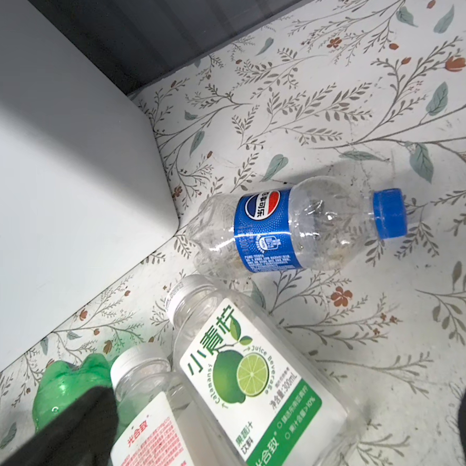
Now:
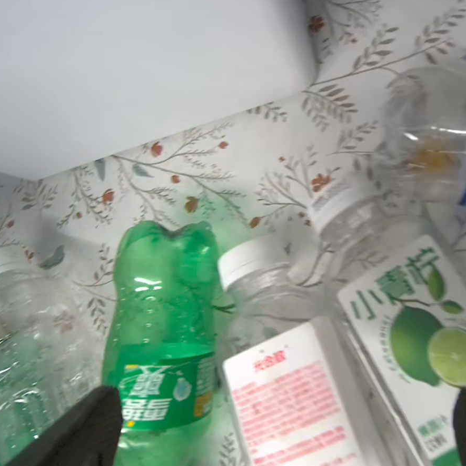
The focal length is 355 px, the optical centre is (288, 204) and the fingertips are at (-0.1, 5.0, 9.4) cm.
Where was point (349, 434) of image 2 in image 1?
[190, 465]
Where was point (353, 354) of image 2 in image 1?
[197, 403]
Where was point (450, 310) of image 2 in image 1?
[245, 343]
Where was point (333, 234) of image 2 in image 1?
[177, 323]
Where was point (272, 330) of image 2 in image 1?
[139, 409]
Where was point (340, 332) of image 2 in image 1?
[185, 390]
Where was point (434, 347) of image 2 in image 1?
[239, 374]
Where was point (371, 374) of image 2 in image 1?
[206, 413]
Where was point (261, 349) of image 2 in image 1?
[132, 426]
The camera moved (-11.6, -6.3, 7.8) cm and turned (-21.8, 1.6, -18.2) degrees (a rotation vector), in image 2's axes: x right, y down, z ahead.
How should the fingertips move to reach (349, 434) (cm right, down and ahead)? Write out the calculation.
In image 1: (190, 465)
Lens distortion: small
Without the rotation = (190, 465) rotated by (21.8, -1.6, 18.2) degrees = (149, 263)
Shift in x = 149 − 349 = -200 px
Pixels from centre = 149 − 288 = -139 px
Depth = (focal length × move right − pixels from centre × move ahead) / shift = (355 × (-11.6) − (-139) × 7.8) / (-200) = (-4118 − (-1084.2)) / (-200) = -3033.8 / (-200) = 15.2 cm
Right of the camera ≈ 2.7 cm
Down from the camera ≈ 9.3 cm
Offset = (right, down, depth) − fingertips = (2.7, 9.3, 15.2) − (-0.1, 5.0, 9.4) = (2.8, 4.3, 5.8) cm
Between the fingers? no
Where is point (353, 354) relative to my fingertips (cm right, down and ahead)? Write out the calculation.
In image 1: (197, 403)
Lens distortion: small
Without the rotation = (197, 403) rotated by (21.8, -1.6, 18.2) degrees = (165, 219)
Shift in x = 165 − 353 = -188 px
Pixels from centre = 165 − 288 = -123 px
Depth = (focal length × move right − pixels from centre × move ahead) / shift = (355 × (-11.6) − (-123) × 7.8) / (-188) = (-4118 − (-959.4)) / (-188) = -3158.6 / (-188) = 16.8 cm
Right of the camera ≈ 3.1 cm
Down from the camera ≈ 6.7 cm
Offset = (right, down, depth) − fingertips = (3.1, 6.7, 16.8) − (-0.1, 5.0, 9.4) = (3.2, 1.7, 7.4) cm
Between the fingers? no
